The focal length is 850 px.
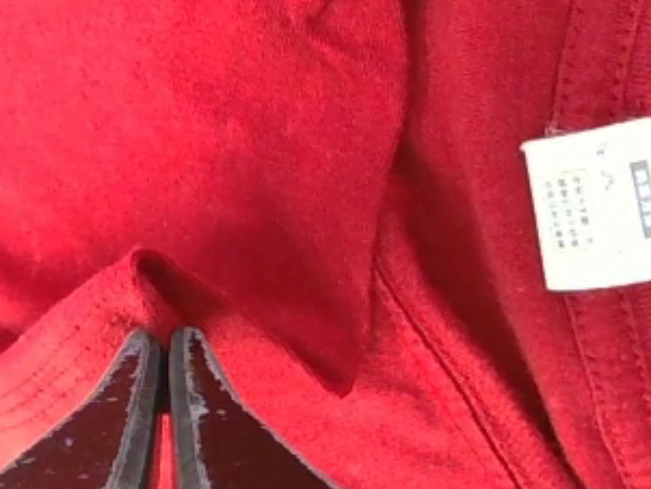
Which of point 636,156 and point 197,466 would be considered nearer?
point 197,466

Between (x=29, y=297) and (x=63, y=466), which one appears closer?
(x=63, y=466)

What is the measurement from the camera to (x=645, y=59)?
0.467 ft

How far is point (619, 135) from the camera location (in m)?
0.140

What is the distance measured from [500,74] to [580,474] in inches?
2.94

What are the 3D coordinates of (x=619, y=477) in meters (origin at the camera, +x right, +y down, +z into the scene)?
(0.052, 0.042, 0.165)

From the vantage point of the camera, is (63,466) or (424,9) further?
(424,9)

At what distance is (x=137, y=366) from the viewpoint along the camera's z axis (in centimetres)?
11.8

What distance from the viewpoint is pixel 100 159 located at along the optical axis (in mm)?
184

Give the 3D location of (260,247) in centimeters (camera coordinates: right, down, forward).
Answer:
(-1.4, 0.1, 17.4)

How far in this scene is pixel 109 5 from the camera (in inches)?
6.71

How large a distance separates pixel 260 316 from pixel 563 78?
7.4 cm

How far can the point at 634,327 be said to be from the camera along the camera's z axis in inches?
6.05

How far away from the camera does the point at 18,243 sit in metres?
0.202

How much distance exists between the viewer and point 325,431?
0.602 ft

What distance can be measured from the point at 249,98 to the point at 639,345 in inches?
3.24

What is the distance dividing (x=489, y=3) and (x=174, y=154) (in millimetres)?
70

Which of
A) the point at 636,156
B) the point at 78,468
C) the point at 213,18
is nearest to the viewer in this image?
the point at 78,468

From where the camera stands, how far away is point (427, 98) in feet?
0.511

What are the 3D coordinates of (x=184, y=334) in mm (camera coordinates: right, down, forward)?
(-23, 15, 136)

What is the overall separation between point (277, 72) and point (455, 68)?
0.033 metres

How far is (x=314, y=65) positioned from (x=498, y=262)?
0.159ft

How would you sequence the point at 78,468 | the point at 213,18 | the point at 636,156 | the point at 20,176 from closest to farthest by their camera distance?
the point at 78,468 < the point at 636,156 < the point at 213,18 < the point at 20,176
